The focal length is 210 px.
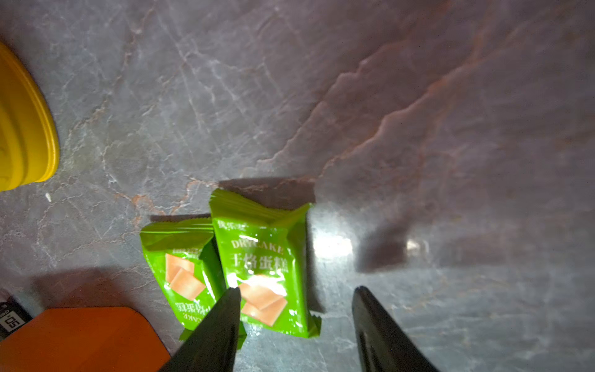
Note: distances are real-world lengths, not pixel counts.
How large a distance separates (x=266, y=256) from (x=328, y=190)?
0.041 meters

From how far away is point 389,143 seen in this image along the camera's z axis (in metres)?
0.082

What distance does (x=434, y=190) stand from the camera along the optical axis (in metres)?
0.083

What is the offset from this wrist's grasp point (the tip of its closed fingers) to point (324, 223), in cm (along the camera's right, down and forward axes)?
(1.4, -3.2, 0.6)

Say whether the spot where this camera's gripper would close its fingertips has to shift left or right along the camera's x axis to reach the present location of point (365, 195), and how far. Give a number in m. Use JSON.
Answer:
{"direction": "right", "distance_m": 0.031}

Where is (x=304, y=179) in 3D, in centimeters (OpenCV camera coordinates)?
(0.5, -0.1, 9.6)

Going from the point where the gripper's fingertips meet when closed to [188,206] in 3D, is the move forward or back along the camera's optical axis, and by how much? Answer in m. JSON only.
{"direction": "forward", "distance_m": 0.028}

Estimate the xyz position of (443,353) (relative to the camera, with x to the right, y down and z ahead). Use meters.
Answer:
(0.078, 0.083, 0.108)

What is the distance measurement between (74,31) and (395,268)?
0.628 feet

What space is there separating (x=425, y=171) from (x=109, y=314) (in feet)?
0.865

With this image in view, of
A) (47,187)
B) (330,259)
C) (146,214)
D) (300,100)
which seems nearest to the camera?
(300,100)

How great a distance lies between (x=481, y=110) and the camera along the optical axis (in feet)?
0.230

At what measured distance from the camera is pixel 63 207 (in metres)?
0.161

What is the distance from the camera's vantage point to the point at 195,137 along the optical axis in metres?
0.106

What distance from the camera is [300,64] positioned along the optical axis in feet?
0.265

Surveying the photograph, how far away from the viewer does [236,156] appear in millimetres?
102

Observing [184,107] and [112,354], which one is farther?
[112,354]

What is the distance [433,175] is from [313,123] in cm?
5.1

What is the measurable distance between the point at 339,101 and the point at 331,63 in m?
0.013

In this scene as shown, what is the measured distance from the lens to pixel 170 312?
0.170 metres

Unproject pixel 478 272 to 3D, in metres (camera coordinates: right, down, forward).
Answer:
(0.079, 0.036, 0.089)

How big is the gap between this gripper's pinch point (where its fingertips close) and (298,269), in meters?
0.013

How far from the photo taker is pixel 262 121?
0.305ft

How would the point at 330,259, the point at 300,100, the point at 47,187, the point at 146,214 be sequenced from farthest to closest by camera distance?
the point at 47,187 → the point at 146,214 → the point at 330,259 → the point at 300,100

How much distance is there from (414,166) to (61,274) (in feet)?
1.018

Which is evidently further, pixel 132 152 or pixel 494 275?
pixel 132 152

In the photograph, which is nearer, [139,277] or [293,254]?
[293,254]
